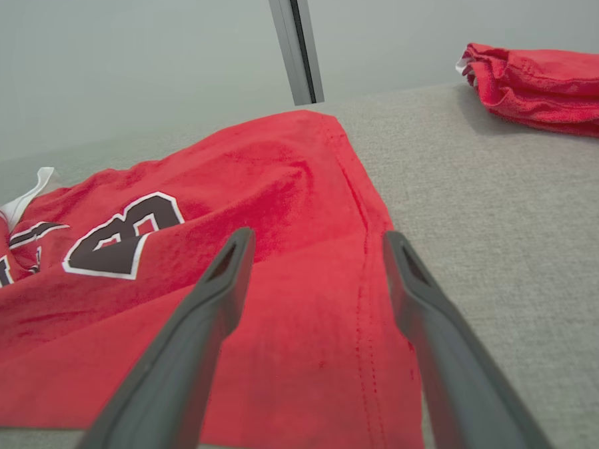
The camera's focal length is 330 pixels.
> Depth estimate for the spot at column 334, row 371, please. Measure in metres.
0.128 m
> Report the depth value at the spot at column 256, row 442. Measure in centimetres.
13.0 cm
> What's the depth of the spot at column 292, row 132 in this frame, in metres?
0.267 m
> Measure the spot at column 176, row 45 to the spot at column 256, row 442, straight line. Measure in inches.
28.5 in
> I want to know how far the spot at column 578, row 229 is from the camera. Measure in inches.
6.4 in
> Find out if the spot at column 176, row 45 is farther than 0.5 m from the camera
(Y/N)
Y
